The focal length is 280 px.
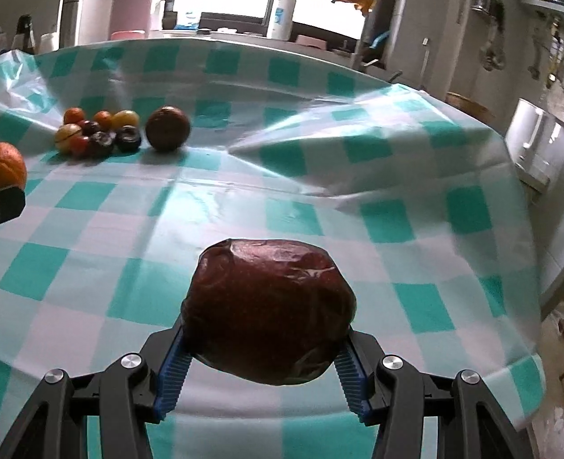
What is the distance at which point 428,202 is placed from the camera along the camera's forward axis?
0.299m

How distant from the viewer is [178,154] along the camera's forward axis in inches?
13.99

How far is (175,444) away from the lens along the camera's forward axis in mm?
99

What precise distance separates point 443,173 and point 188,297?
0.329 meters

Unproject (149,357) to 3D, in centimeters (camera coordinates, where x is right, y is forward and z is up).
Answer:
(-4.3, 7.4, -4.2)

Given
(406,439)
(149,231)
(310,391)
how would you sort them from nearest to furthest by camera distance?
(406,439), (310,391), (149,231)

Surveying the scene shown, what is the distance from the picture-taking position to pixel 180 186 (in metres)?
0.288

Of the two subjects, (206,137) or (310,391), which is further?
(206,137)

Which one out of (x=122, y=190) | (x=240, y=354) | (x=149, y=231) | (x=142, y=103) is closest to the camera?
(x=240, y=354)

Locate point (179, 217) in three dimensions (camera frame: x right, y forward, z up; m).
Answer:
(-0.097, 0.246, 0.012)

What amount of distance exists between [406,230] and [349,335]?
9.19 inches

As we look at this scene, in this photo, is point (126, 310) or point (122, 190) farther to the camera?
point (122, 190)

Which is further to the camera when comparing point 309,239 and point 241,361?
point 309,239

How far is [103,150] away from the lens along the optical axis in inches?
12.05

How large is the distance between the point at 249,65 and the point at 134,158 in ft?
0.867

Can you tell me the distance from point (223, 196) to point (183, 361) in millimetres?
221

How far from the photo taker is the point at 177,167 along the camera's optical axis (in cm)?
32.3

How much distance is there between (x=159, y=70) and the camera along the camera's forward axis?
0.389m

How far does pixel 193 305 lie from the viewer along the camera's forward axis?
0.278 ft

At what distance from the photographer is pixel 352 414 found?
0.439ft

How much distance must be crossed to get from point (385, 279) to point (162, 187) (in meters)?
0.249

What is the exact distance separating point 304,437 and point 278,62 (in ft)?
1.740

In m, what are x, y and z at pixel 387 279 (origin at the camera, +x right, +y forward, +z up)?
(0.098, 0.238, -0.045)
